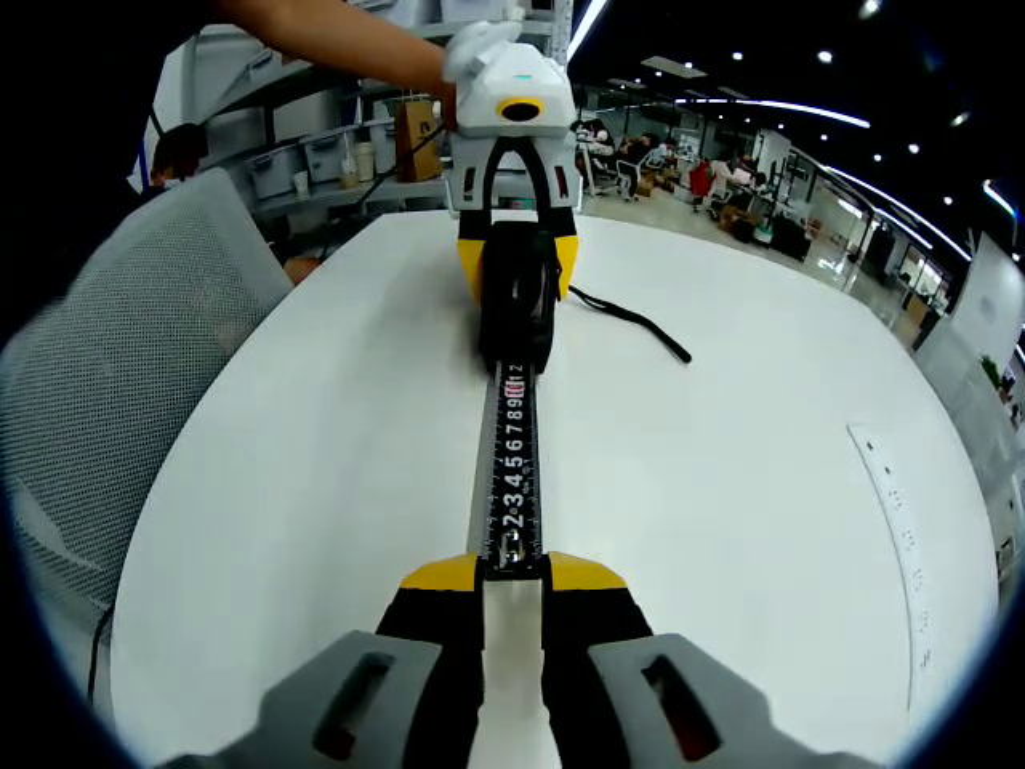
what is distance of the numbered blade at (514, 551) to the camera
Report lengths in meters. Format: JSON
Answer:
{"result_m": 0.122}
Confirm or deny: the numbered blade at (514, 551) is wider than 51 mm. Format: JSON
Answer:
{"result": false}
